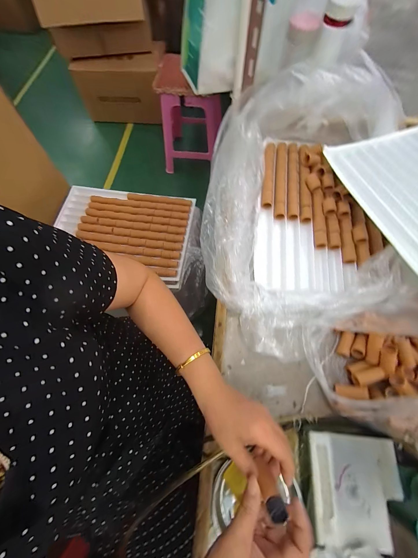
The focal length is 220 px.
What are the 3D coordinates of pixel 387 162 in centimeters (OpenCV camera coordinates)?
(40.8, -26.6, 49.5)

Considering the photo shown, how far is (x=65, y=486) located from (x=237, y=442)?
168mm

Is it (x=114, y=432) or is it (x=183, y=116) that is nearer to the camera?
(x=114, y=432)

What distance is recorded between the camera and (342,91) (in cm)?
46.1

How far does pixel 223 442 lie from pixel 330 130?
2.390ft

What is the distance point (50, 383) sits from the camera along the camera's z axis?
0.166m

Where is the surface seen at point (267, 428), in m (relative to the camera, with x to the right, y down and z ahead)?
(0.067, 0.171, 0.247)

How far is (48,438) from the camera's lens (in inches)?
6.53

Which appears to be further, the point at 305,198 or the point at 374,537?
the point at 305,198

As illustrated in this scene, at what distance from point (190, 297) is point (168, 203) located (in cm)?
33.3

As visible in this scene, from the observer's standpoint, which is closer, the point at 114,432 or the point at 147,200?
the point at 114,432

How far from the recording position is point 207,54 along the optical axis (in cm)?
45.4

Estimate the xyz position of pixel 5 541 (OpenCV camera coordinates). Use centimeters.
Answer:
(-13.7, 17.7, 14.5)

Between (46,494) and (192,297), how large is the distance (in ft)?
1.955

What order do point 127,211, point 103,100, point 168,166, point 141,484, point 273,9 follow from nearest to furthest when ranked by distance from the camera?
point 141,484 → point 273,9 → point 127,211 → point 168,166 → point 103,100

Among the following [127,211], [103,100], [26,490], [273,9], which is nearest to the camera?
[26,490]

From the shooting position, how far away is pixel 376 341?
38.3 cm

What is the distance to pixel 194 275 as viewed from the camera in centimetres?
72.5

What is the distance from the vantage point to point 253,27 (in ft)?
1.468

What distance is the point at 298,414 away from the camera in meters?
0.367

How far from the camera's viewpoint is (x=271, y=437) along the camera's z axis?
245 millimetres

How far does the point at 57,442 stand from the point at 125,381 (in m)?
0.158

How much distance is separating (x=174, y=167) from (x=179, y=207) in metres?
0.867
